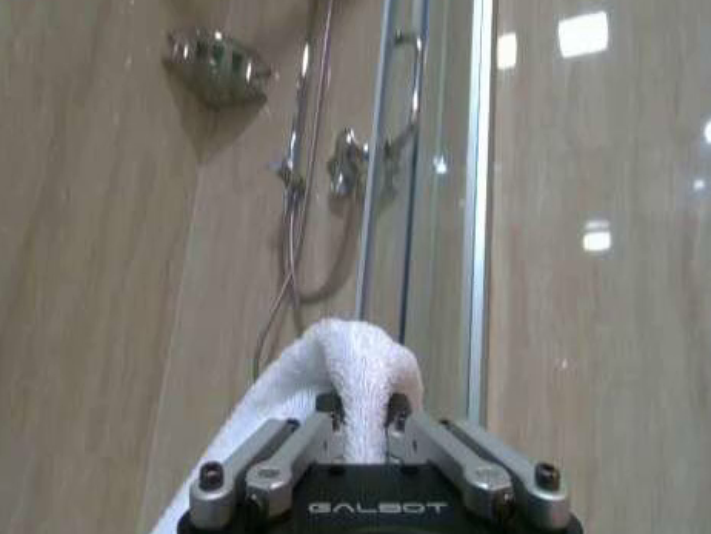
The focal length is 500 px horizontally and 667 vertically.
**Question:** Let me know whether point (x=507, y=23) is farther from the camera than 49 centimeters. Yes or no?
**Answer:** yes

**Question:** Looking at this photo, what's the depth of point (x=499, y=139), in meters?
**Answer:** It's about 1.13 meters away.

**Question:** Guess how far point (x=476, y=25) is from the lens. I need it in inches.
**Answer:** Roughly 45 inches.

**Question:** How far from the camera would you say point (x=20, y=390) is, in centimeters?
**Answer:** Maybe 103 centimeters.

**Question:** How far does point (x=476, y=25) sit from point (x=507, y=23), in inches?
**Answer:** My estimate is 4 inches.

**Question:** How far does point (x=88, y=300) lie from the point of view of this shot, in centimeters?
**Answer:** The camera is 117 centimeters from point (x=88, y=300).

